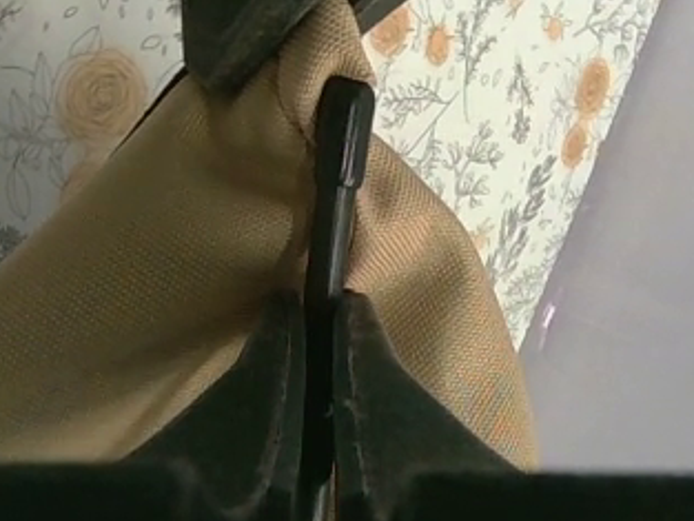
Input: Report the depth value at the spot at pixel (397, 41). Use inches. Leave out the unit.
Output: 17.3
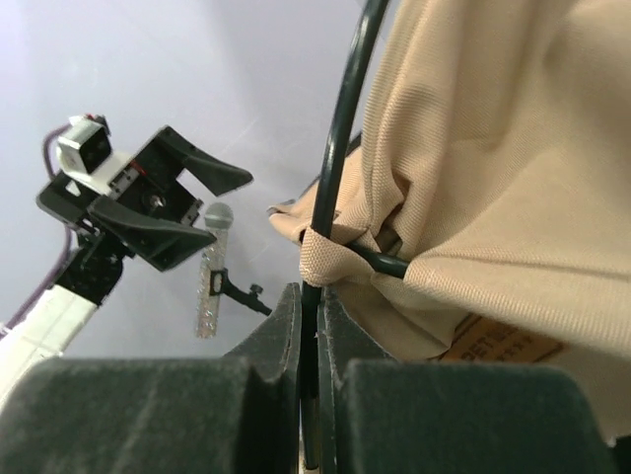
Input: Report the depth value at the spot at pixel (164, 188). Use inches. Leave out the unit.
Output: 17.5
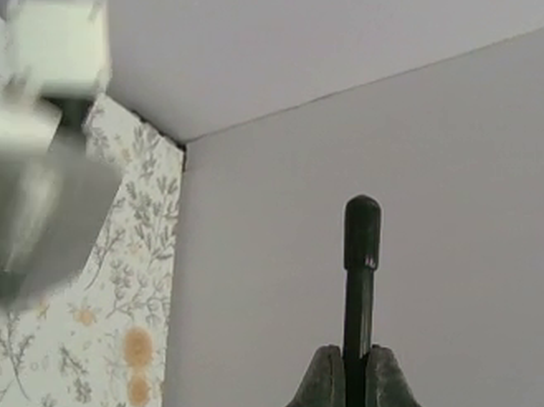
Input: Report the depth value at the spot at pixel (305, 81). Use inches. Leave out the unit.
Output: 26.7
